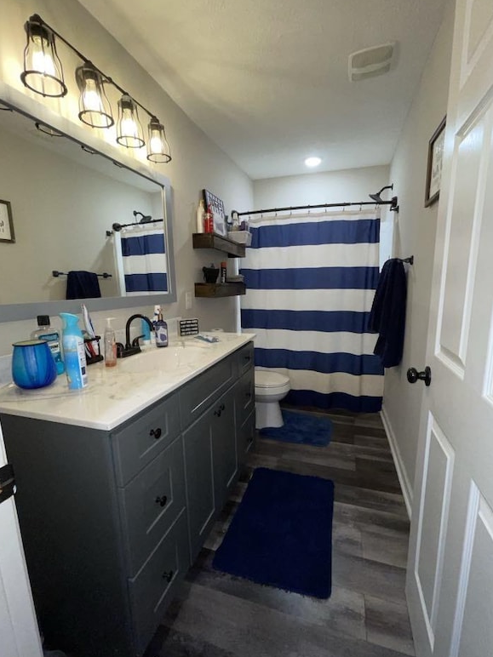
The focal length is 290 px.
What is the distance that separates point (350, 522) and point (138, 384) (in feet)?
4.43

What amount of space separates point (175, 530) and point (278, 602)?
530 millimetres

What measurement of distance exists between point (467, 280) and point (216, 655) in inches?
56.4

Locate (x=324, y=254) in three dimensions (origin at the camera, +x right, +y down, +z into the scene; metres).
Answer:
(0.74, -0.69, 2.79)

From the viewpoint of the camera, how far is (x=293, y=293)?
293cm

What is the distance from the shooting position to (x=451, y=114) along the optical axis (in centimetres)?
88

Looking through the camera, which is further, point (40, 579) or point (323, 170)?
point (323, 170)

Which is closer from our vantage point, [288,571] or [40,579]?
[40,579]

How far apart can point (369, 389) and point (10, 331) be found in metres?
2.72

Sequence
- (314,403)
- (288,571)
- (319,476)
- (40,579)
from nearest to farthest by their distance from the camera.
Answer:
(40,579)
(288,571)
(319,476)
(314,403)

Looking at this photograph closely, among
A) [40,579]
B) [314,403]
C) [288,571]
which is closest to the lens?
[40,579]

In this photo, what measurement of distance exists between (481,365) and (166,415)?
90 centimetres

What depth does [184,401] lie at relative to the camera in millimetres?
1133

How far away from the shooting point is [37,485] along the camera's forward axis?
88 cm

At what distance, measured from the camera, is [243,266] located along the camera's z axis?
3036 millimetres

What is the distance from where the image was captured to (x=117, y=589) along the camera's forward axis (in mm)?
857

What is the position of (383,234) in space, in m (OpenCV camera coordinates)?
(1.29, -0.88, 2.80)

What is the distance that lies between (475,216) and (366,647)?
4.67ft

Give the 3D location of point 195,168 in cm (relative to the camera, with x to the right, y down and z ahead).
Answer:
(-36, -115, 216)

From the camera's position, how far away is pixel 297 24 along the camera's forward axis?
1.36m

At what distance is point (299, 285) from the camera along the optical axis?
2.89 m

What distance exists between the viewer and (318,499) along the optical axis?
1694mm
